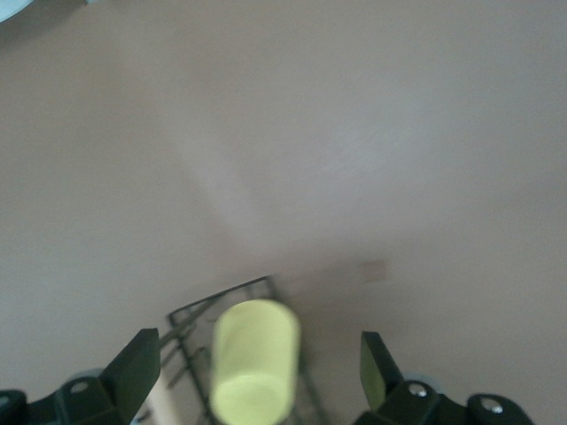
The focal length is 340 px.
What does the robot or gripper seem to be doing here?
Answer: It seems to be picking up a cup from a wire rack or placing it there.
Depth to pixel [84, 207], please. (Unit: cm) Reply in plain English.
Answer: From where the picture was taken, pixel [84, 207] is about 42.3 cm away.
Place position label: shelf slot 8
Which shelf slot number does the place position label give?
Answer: The label gives shelf slot 8.
Depth of the yellow cup at [256, 358] from the viewer? (Unit: cm) Reply in plain English.
Answer: The range from the camera to the yellow cup at [256, 358] is 26.1 cm.
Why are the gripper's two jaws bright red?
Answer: The gripper's jaws are not bright red; they are dark, close to black.
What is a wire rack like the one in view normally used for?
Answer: It is normally used for holding or drying things such as dishes.
